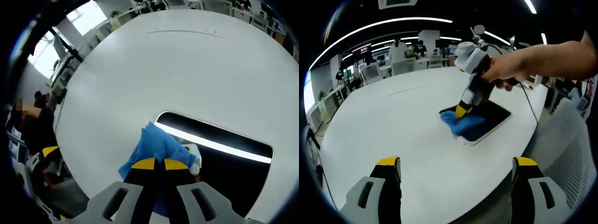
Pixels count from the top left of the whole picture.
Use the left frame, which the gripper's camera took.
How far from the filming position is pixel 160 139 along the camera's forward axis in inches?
4.64

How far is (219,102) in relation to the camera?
13.5 centimetres

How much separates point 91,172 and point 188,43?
403mm

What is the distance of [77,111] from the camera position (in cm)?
24.2

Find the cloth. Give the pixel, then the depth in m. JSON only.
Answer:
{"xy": [156, 147], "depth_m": 0.114}

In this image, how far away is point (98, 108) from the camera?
210mm

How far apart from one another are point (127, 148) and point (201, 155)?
0.377 feet

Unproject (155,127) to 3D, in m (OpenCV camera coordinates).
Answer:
(0.001, 0.017, 0.129)

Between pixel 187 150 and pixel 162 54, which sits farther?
pixel 162 54

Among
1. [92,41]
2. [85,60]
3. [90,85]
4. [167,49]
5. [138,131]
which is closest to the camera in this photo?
[138,131]

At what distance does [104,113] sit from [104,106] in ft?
0.056

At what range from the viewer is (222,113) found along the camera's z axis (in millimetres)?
128

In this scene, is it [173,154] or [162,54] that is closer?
[173,154]

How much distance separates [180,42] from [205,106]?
0.679 feet

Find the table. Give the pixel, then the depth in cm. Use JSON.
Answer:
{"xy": [186, 65], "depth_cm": 18.0}

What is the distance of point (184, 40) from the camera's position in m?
0.219

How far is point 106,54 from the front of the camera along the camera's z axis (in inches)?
12.88

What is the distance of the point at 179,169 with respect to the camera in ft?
0.266

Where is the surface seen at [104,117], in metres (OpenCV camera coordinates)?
(-0.108, 0.006, 0.193)
